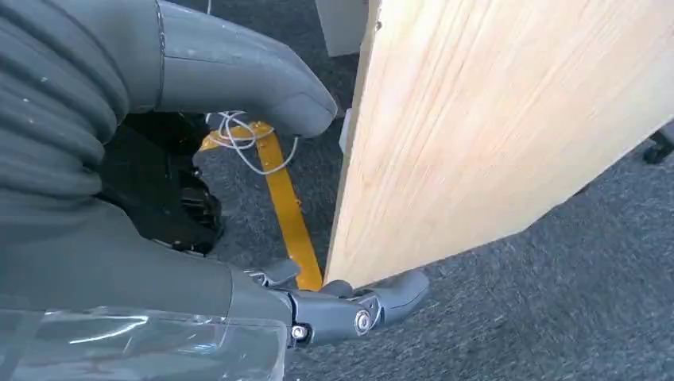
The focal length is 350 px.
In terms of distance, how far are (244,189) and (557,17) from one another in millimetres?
723

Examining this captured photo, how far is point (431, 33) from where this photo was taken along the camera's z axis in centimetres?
24.4

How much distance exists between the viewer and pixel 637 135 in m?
0.611

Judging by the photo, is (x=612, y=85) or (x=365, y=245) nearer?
(x=612, y=85)

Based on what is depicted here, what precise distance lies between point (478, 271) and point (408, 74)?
2.409 feet

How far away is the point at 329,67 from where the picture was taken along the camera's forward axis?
1.139m

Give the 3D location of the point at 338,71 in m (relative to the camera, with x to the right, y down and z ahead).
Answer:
(0.002, -0.401, 1.136)

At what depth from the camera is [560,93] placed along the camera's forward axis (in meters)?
0.385

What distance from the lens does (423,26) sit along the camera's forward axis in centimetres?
23.5

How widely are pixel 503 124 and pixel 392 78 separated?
7.87 inches

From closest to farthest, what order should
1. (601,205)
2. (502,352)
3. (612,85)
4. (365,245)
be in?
(612,85), (365,245), (502,352), (601,205)

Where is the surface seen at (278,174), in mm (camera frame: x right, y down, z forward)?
(-154, -49, 898)

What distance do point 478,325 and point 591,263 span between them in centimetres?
42.4

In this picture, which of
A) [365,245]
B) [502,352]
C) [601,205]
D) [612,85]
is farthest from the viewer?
[601,205]

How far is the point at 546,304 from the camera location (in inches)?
34.01

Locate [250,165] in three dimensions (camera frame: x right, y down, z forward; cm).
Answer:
(-22.4, -7.1, 88.8)

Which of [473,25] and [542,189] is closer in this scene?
[473,25]

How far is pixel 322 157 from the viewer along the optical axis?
0.954m

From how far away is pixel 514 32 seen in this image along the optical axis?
0.903ft

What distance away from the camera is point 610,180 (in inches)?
44.85

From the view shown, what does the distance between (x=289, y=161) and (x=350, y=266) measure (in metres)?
0.387

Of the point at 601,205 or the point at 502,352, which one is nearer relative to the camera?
the point at 502,352

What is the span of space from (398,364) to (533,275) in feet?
1.470
